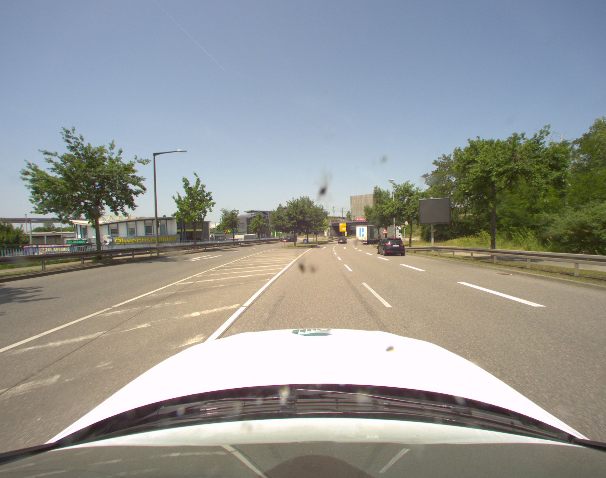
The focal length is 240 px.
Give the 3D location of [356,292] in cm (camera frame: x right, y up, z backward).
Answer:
(155, -150, -687)

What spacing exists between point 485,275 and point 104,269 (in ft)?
59.1

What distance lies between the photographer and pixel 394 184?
25.1 m

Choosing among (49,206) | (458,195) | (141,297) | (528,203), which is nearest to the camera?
(141,297)

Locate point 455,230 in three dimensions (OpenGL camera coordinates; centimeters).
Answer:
(2413, 127, -3741)

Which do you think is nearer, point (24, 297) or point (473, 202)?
point (24, 297)

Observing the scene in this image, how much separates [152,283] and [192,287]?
74.0 inches

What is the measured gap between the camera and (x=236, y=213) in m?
38.8

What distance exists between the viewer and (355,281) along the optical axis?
8.58 m

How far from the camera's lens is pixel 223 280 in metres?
9.01

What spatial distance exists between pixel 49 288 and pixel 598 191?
26253 mm

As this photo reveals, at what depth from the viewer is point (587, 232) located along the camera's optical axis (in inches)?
518

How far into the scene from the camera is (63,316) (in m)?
5.02

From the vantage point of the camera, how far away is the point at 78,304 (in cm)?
594

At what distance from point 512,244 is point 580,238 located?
8883 mm

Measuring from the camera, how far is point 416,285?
7.69 metres

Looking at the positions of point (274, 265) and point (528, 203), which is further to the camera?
point (528, 203)

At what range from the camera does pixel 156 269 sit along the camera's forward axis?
12304 mm

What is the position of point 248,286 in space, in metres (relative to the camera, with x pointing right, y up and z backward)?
(-1.75, -1.52, -7.78)

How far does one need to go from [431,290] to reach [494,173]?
9033 millimetres

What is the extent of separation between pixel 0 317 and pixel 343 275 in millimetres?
9201

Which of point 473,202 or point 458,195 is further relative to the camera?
point 458,195

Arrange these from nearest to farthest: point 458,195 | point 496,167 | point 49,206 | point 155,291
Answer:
point 155,291
point 496,167
point 49,206
point 458,195
